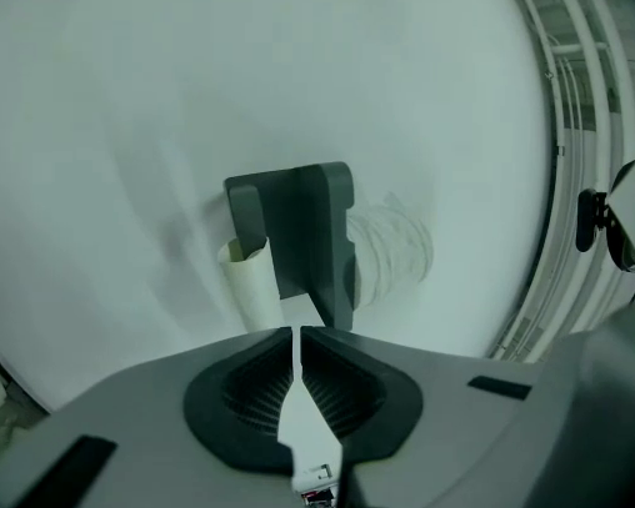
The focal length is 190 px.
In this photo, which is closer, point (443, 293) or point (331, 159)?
point (331, 159)

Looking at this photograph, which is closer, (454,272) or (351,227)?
(351,227)

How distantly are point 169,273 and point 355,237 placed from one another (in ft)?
0.667

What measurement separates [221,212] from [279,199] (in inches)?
2.43

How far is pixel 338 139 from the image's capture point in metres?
0.190

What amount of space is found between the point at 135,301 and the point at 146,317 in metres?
0.027

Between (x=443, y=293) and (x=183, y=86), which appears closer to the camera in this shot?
(x=183, y=86)

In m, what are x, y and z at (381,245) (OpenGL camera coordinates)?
(0.056, 0.007, -0.162)

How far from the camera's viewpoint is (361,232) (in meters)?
0.161

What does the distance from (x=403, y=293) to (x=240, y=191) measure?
326 millimetres

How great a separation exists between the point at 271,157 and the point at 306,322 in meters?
0.228

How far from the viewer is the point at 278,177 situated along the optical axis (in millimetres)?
178

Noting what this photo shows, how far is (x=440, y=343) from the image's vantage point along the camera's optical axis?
0.506 meters

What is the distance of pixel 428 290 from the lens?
0.364m

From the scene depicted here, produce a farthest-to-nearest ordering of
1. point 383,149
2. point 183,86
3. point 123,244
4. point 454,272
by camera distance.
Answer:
point 454,272 → point 383,149 → point 123,244 → point 183,86

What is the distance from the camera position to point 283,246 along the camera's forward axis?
205 mm

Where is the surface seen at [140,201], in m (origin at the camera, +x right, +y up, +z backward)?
(-0.178, 0.052, -0.138)

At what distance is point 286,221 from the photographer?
0.642ft

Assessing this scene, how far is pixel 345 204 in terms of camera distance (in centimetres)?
12.5

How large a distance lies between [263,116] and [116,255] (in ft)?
0.733

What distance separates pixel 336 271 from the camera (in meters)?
0.144

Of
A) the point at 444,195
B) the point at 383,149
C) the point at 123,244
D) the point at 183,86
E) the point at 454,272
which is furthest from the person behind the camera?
the point at 454,272

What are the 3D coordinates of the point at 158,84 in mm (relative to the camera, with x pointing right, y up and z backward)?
(-148, 163, -100)
